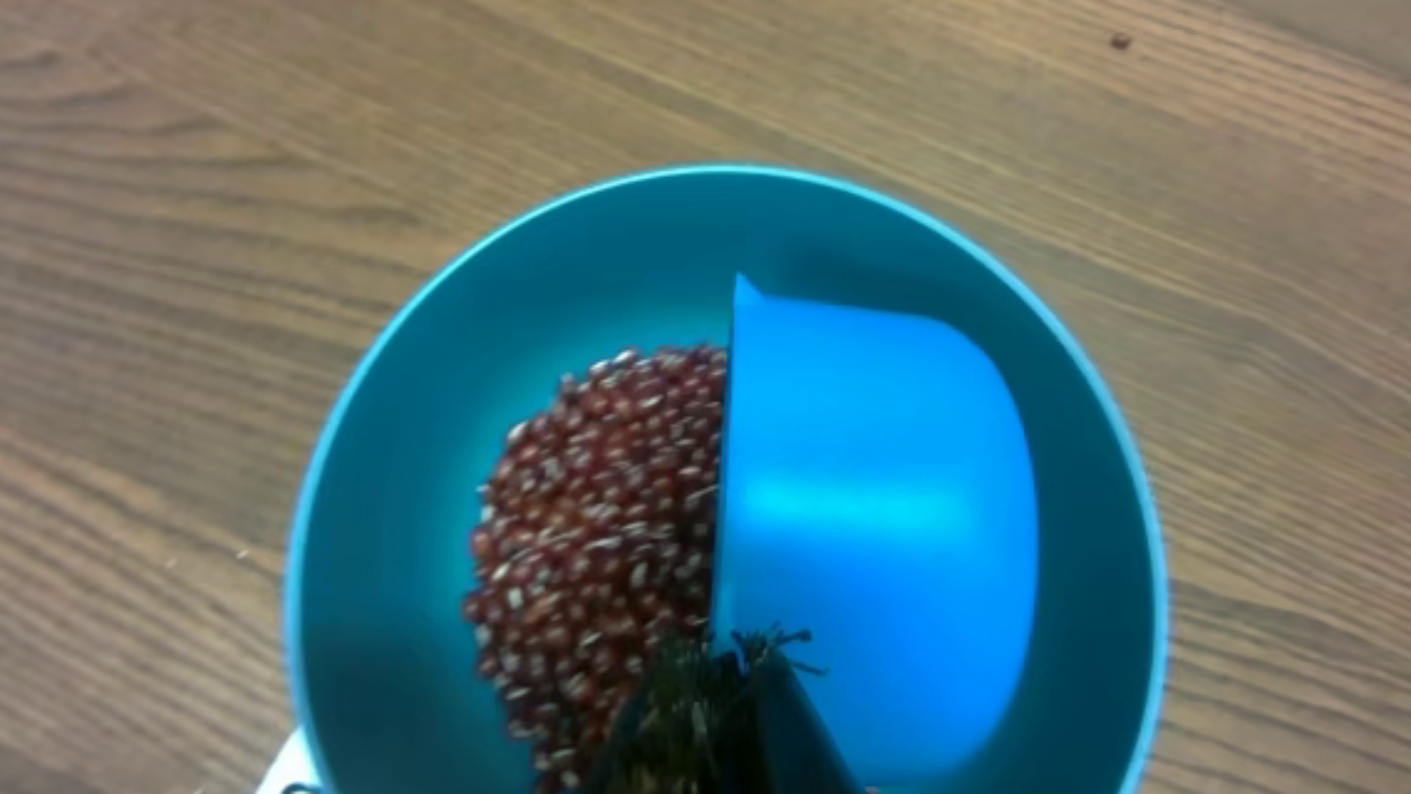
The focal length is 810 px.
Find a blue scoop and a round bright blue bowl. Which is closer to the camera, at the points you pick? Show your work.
Blue scoop: at (876, 557), depth ≈ 10.4 cm
Round bright blue bowl: at (601, 279), depth ≈ 19.4 cm
Comparison: 10.4 < 19.4
Closer: blue scoop
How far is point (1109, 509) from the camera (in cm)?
16.4
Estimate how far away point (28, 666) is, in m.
0.222
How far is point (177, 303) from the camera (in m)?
0.260
